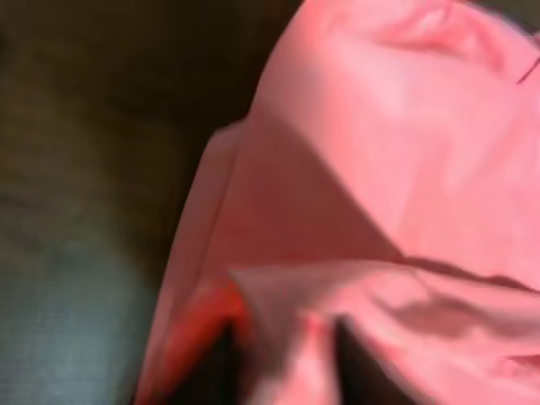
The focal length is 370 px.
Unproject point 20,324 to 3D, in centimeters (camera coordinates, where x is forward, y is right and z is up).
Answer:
(15.8, -10.5, -5.2)

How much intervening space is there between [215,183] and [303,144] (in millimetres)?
47

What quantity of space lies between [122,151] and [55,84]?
1.47 inches

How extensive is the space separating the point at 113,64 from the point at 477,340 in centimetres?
24.5

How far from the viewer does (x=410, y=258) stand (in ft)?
0.668

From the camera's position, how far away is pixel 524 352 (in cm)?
22.2

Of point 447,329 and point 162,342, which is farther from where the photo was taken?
point 447,329

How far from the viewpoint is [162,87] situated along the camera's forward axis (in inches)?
6.69

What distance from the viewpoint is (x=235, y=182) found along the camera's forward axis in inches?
6.82

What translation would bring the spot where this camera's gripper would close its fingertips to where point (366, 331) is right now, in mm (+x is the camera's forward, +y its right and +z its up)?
(97, 48, -35)

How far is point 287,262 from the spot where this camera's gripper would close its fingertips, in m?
0.086

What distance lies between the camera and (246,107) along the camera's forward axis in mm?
182

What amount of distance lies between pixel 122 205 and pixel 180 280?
0.044 m

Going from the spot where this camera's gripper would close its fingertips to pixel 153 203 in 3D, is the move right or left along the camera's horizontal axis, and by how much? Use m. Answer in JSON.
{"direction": "left", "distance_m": 0.057}

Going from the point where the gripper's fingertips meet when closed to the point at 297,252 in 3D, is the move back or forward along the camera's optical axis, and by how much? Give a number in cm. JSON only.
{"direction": "forward", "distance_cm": 8.6}

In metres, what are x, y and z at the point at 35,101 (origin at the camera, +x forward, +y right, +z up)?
(0.155, -0.098, 0.042)

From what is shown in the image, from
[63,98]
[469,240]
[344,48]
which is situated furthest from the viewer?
[469,240]

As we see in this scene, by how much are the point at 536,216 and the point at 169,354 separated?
0.240 metres

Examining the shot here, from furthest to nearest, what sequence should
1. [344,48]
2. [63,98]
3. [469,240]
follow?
[469,240], [344,48], [63,98]

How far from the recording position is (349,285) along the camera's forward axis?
18.5 cm

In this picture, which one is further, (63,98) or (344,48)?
(344,48)

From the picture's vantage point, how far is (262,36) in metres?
0.183

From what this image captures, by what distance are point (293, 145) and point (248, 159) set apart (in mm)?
23

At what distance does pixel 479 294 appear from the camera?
8.56 inches

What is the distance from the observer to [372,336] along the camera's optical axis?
0.194 meters

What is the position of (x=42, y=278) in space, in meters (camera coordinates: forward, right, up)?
(0.159, -0.097, -0.032)
